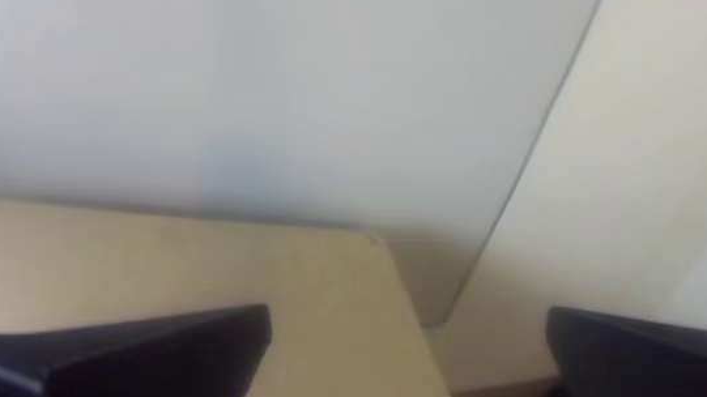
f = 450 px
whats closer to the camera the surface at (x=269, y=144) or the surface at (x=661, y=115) the surface at (x=269, y=144)
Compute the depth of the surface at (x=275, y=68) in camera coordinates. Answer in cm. 61.1 centimetres
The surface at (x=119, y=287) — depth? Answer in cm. 46.2 centimetres
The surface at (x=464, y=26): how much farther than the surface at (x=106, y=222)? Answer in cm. 9.4 centimetres
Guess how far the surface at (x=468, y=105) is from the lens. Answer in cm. 71.0 centimetres
